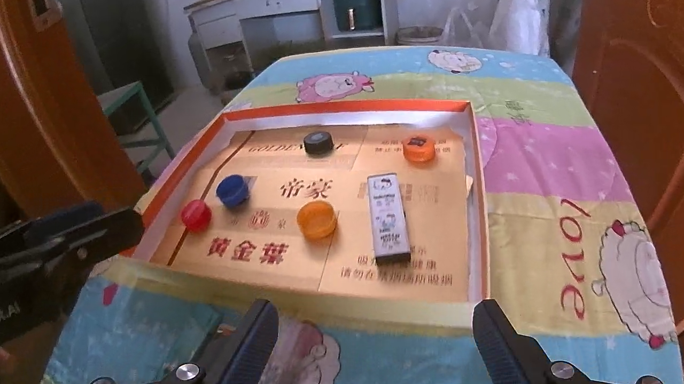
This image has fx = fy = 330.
**Numbering the items starting from the image's left edge, which gets number 1, the red cap at pixel 195,216 or the black cap at pixel 317,144?**
the red cap

**In top-left-origin pixel coordinates, is the y of the red cap at pixel 195,216 minus the y of the black cap at pixel 317,144 negative or positive?**
positive

**To drag a cursor across this photo from the black cap at pixel 317,144 to the red cap at pixel 195,216, which way would you move the mouse, left or right?**
left

